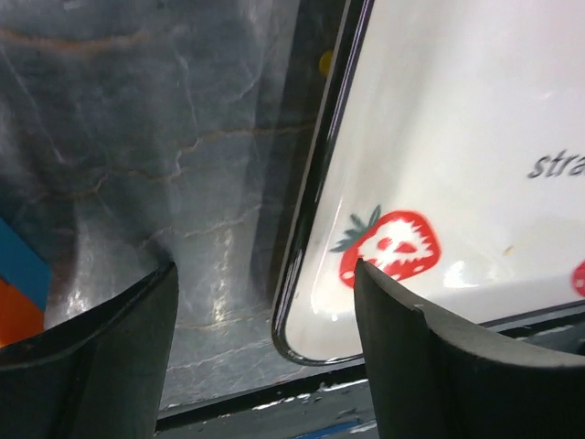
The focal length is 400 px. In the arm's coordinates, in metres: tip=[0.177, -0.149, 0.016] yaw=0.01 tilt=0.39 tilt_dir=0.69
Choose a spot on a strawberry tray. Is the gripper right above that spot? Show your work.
Strawberry tray: at (479, 173)
Going straight down, the gripper lands at: (256, 249)
Error right in the picture ≈ 0.099 m
Error up in the picture ≈ 0.019 m
Picture right, in the arm's axes = (cos(yaw), sin(yaw)) = (cos(0.01), sin(0.01)) = (1.000, 0.010)
Picture up, in the arm's axes = (-sin(yaw), cos(yaw)) = (-0.010, 1.000)
Move = error right * picture right + error up * picture up = 0.099 * (1.000, 0.010) + 0.019 * (-0.010, 1.000) = (0.099, 0.020) m
Target = tip + move = (0.177, -0.149) + (0.099, 0.020) = (0.276, -0.129) m
Length of the move = sqrt(0.099^2 + 0.020^2) = 0.101 m
Lined up (within 0.02 m)? 0.101 >= 0.02, so no
